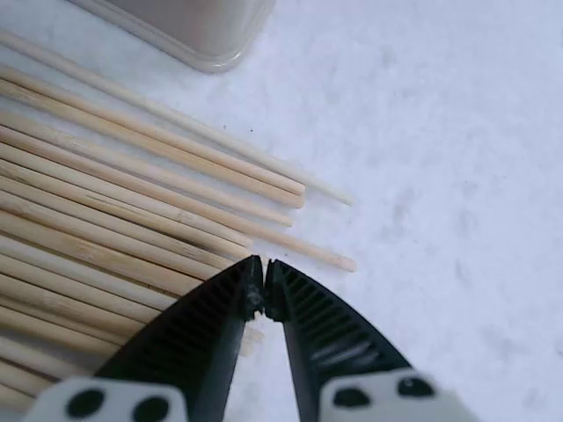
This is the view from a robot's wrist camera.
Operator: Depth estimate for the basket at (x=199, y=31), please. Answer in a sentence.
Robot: It's 16.8 centimeters away.
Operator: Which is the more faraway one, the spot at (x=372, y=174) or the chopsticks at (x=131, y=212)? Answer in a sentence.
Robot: The spot at (x=372, y=174) is deeper.
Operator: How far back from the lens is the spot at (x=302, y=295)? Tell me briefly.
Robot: Roughly 10.9 centimeters.
